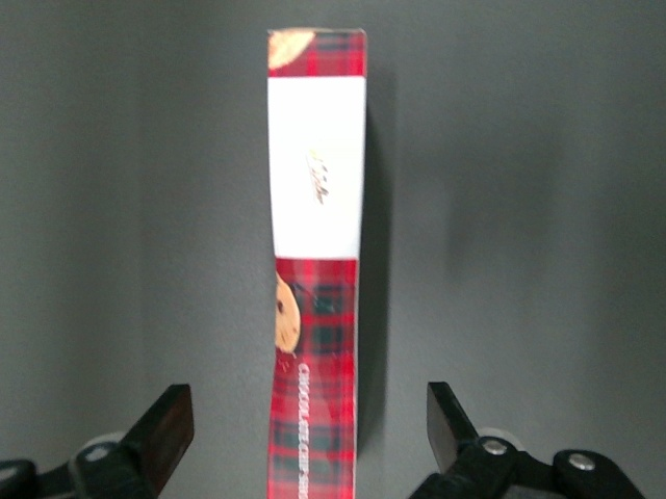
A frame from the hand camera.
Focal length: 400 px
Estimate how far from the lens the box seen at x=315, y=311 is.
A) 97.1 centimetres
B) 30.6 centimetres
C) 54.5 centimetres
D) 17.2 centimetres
D
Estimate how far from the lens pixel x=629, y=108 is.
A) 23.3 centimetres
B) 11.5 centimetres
A
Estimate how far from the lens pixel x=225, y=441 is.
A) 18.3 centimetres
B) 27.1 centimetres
B
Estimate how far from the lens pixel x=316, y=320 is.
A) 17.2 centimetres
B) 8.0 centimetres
A
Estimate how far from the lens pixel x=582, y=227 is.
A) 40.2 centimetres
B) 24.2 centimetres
B
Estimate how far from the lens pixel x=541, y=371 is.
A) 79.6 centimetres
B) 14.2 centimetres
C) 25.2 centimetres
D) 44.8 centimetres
C
